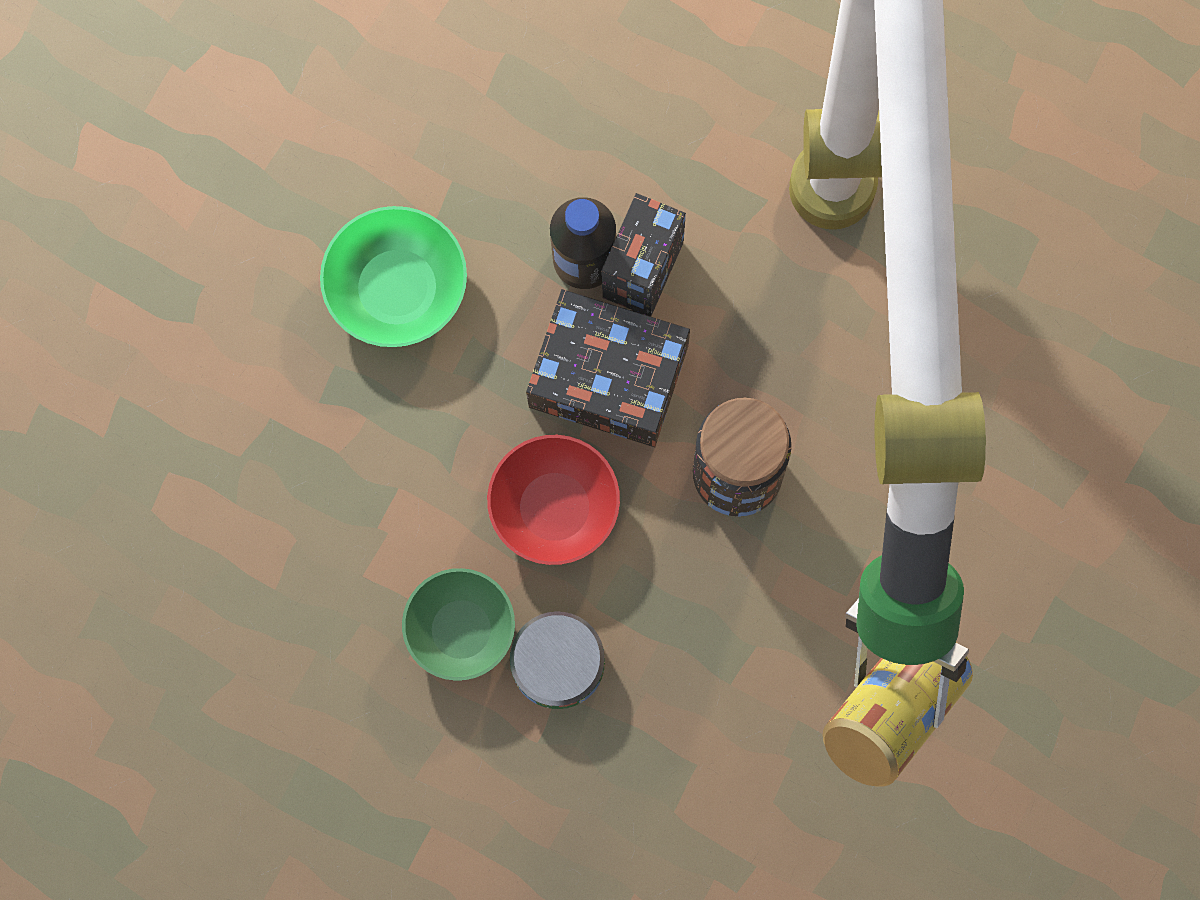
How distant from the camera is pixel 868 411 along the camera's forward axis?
2122 mm

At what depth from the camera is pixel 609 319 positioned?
2.08m

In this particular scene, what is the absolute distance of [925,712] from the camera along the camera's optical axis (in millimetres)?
1724

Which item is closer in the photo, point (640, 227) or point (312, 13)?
point (640, 227)

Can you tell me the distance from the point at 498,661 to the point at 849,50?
620 mm

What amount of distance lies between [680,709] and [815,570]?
0.18 m

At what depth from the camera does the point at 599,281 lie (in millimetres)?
2140

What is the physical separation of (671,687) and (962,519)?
1.017ft

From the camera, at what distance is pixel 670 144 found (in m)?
2.18

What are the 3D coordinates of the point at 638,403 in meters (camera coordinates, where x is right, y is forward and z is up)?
(0.035, 2.064, 0.042)

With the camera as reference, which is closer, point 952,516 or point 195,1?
point 952,516

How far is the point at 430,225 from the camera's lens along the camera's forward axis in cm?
213.5

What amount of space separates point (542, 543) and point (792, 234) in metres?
0.38

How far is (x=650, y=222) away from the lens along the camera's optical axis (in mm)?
2071

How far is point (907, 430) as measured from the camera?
1.53 metres

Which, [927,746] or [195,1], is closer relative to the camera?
[927,746]

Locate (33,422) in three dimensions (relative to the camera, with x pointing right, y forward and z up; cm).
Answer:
(-52.9, 213.0, 2.6)
